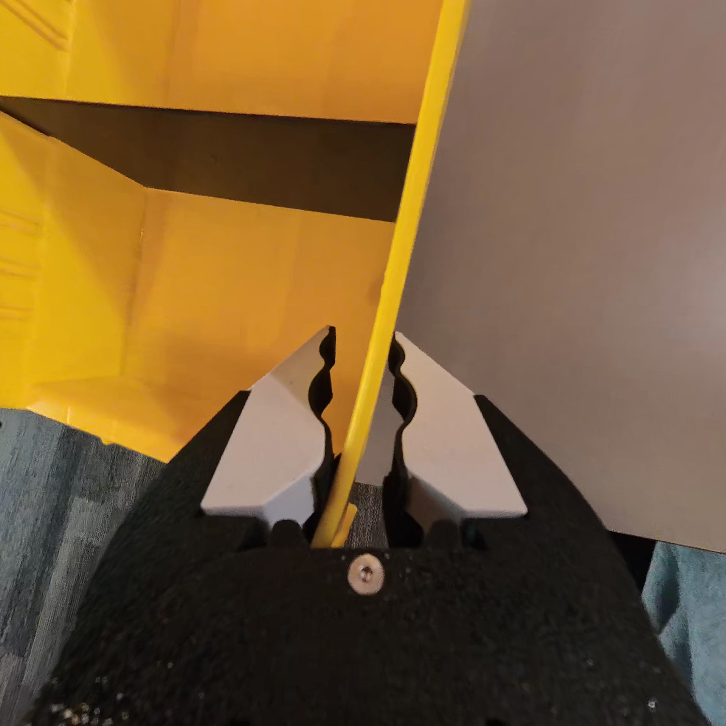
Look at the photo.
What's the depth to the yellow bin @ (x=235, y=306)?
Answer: 19.2 cm.
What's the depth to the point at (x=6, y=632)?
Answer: 102.8 cm.
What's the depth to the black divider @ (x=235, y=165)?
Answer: 14.6 cm.
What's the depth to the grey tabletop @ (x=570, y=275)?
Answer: 20.4 cm.
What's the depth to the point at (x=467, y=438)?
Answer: 7.8 cm.
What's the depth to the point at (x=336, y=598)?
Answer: 4.7 cm.
